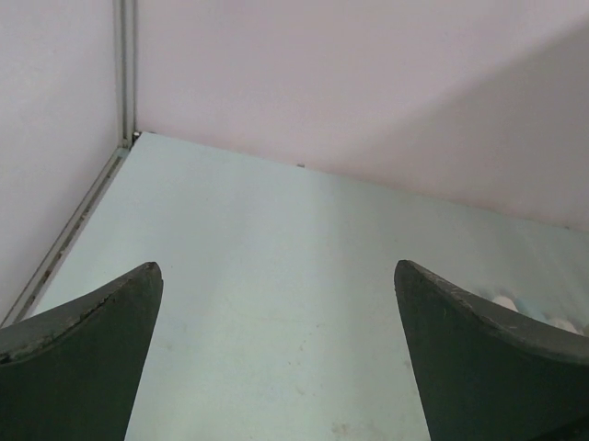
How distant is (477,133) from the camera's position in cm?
81.6

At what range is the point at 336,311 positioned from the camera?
1.957 ft

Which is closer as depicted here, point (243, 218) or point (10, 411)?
point (10, 411)

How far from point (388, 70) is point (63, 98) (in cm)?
54.4

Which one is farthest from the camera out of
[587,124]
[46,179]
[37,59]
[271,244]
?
[587,124]

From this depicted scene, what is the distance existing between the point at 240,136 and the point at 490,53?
49.3 cm

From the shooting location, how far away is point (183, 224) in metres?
0.646

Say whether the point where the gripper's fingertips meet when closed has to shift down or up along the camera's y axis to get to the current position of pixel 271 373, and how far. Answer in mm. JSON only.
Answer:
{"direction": "down", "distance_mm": 176}

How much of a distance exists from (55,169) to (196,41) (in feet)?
1.089

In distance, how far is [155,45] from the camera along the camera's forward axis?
2.323 ft

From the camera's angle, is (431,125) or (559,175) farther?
(559,175)

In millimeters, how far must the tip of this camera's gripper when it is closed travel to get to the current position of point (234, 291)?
443

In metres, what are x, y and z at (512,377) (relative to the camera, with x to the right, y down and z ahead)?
(0.041, 0.029, 0.075)

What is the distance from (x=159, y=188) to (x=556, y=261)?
82.5cm

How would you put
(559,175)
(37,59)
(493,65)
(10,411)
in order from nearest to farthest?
1. (10,411)
2. (37,59)
3. (493,65)
4. (559,175)

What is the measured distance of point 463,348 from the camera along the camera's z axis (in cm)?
9.4

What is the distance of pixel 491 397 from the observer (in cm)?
8.2

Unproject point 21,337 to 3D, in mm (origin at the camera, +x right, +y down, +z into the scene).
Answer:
(-54, 23, 76)

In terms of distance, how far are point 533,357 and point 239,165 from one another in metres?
0.767

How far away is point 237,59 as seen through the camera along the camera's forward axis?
72.2cm

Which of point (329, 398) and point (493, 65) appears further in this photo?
point (493, 65)

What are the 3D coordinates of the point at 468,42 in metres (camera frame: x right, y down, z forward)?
(0.306, -0.313, 0.699)

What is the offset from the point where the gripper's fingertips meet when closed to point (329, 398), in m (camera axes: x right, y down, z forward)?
(0.049, 0.205, 0.346)

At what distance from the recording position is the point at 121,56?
2.303 feet

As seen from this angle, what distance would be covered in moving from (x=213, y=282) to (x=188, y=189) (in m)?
0.212

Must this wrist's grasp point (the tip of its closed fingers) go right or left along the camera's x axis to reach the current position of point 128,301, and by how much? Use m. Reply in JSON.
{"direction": "left", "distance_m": 0.042}

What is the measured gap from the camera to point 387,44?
0.701 metres
